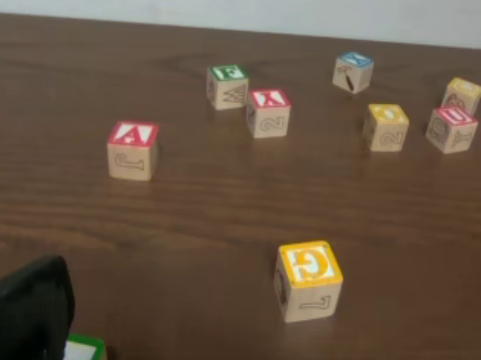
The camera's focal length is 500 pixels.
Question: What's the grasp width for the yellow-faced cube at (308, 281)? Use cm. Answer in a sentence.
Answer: The yellow-faced cube at (308, 281) is roughly 3.8 centimetres across.

